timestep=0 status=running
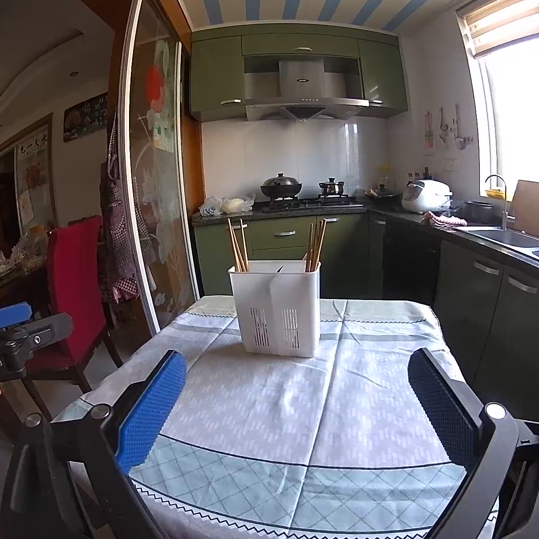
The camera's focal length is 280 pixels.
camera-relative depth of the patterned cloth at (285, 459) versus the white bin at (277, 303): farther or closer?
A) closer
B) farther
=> A
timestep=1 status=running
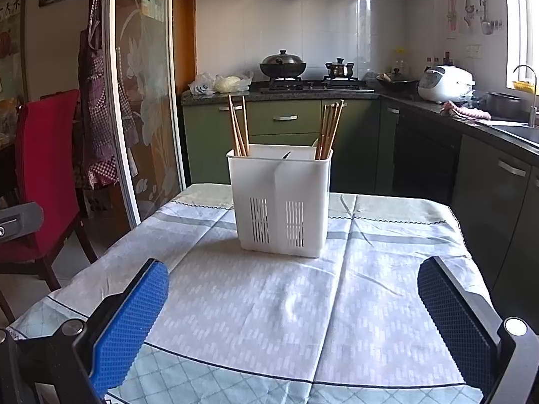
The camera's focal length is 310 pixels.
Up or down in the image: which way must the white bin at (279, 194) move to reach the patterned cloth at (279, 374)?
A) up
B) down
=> B
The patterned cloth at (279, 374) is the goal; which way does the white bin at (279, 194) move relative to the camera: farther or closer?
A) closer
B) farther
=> A
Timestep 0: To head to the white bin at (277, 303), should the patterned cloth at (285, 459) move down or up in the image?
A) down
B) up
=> B
